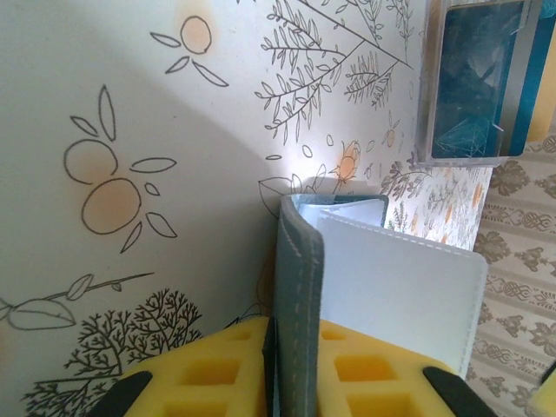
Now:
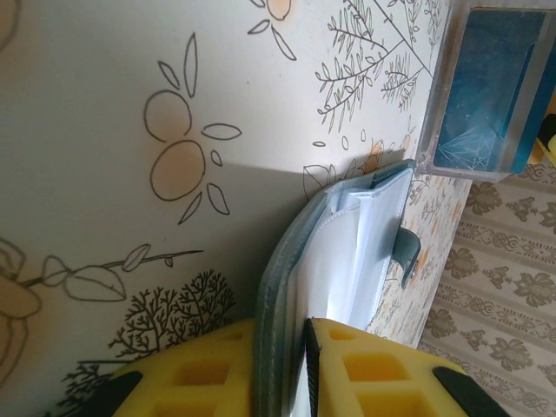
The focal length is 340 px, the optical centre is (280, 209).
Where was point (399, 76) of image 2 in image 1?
[366, 76]
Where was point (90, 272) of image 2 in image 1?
[33, 305]
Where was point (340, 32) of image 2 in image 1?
[278, 49]
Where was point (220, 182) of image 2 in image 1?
[160, 209]
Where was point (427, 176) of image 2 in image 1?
[427, 167]
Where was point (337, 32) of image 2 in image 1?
[275, 50]
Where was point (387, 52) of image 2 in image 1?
[344, 56]
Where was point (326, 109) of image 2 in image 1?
[275, 123]
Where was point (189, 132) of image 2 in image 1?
[117, 171]
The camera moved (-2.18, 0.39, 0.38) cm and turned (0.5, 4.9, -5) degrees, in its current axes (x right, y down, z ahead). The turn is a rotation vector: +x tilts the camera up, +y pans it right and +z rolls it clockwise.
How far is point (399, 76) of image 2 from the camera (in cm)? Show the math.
Same point in image 1: (366, 76)
Lens distortion: small
With the camera's turn undone = (366, 76) rotated by (-0.5, -4.9, 5) degrees = (346, 88)
Shift in x = 346 − 399 = -53 px
Pixels from centre = 346 − 280 = 66 px
Depth = (focal length × move right − pixels from centre × move ahead) / shift = (340 × (-2.18) − 66 × 0.38) / (-53) = (-741.2 − 25.08) / (-53) = -766.28 / (-53) = 14.5 cm
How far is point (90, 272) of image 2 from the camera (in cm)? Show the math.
Same point in image 1: (33, 305)
Lens distortion: small
With the camera's turn undone = (33, 305) rotated by (-0.5, -4.9, 5) degrees = (-24, 290)
Shift in x = -24 − 90 = -114 px
Pixels from centre = -24 − 280 = -304 px
Depth = (focal length × move right − pixels from centre × move ahead) / shift = (340 × (-2.18) − (-304) × 0.38) / (-114) = (-741.2 − (-115.52)) / (-114) = -625.68 / (-114) = 5.5 cm
